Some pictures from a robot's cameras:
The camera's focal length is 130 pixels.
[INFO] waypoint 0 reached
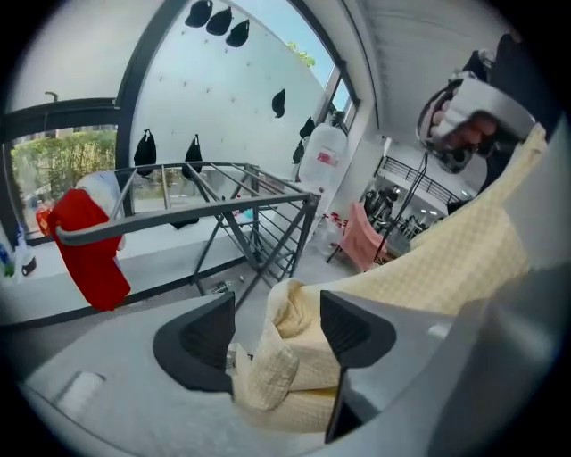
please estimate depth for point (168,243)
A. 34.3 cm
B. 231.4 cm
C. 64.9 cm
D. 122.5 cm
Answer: C
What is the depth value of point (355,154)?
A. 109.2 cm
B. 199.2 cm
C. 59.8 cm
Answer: B
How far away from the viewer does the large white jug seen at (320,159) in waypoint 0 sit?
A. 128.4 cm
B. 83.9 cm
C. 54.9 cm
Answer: B
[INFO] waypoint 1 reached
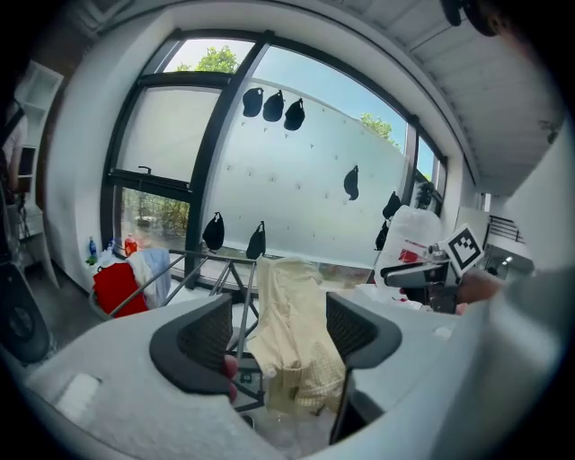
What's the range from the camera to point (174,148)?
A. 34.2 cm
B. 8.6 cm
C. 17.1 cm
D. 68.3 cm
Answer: D
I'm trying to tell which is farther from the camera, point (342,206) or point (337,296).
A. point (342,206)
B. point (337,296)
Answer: A
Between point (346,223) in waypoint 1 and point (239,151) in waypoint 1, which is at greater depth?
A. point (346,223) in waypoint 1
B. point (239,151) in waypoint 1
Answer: A
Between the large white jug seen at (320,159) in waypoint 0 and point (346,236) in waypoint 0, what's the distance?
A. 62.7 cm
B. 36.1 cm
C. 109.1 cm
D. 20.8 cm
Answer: C
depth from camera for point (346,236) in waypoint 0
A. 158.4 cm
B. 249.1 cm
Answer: A
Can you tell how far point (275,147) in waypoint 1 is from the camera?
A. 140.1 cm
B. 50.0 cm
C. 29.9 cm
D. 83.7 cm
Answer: D
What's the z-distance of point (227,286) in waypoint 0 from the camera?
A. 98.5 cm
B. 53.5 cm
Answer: A
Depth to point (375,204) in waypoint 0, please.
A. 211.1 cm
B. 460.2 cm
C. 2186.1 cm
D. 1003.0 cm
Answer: A
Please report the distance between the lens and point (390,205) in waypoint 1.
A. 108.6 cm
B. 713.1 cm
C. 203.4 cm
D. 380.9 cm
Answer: A
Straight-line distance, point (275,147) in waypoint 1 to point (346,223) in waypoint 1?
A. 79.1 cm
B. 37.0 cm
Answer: A
